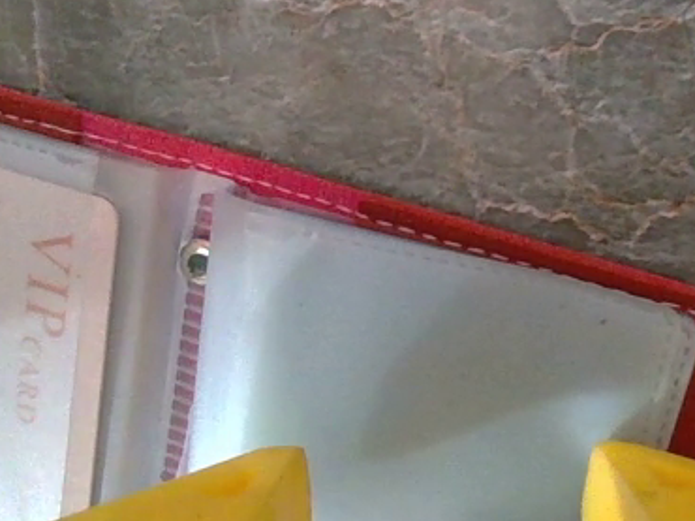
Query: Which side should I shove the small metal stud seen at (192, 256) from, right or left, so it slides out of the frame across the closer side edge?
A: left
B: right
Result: B
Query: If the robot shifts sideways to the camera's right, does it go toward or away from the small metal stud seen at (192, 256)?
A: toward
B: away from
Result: B
